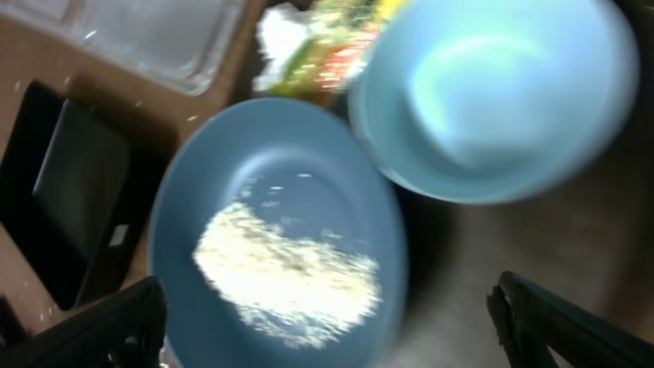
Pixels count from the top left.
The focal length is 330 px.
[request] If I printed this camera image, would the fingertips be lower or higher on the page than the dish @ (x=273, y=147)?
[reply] Lower.
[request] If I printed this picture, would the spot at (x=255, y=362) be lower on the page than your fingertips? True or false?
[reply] True.
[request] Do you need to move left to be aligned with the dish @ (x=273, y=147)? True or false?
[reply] True.
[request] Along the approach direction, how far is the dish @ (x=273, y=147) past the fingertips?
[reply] Approximately 17.3 cm.
